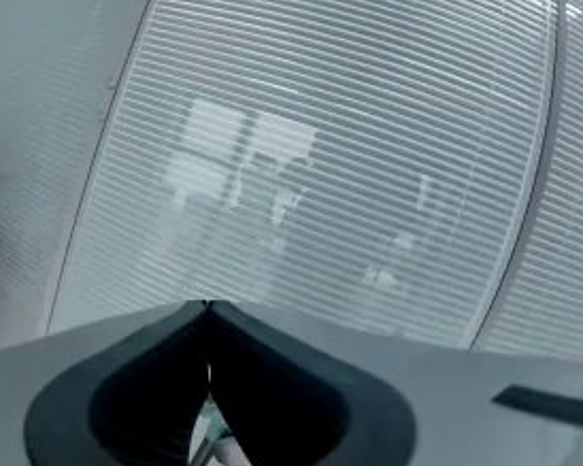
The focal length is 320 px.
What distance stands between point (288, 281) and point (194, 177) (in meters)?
0.342

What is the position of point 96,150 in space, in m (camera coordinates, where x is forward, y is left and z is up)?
(0.737, 0.520, 0.208)

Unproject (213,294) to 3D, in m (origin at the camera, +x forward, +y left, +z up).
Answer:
(0.814, 0.190, -0.161)

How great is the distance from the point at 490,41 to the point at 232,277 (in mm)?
878

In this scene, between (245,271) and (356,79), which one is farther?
(245,271)

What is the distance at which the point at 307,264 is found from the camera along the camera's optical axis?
31.50 inches

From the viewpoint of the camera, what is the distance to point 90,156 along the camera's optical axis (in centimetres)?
73.9

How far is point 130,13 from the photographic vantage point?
65.9 centimetres

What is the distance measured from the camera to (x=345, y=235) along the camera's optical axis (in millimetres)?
787

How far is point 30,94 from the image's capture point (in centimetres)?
69.8

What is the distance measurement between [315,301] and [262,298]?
128 millimetres

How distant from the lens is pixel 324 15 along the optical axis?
680 mm

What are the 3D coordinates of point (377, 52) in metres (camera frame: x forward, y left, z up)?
(0.702, -0.226, 0.415)

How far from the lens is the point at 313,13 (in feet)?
2.224

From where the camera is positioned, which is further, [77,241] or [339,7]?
[77,241]

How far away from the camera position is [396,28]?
0.691 m

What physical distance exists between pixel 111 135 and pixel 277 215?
0.489 m

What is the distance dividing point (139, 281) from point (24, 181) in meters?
0.489

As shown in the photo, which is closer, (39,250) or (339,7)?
(339,7)

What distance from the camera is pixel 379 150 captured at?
749mm

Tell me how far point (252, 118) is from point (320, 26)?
0.284 metres
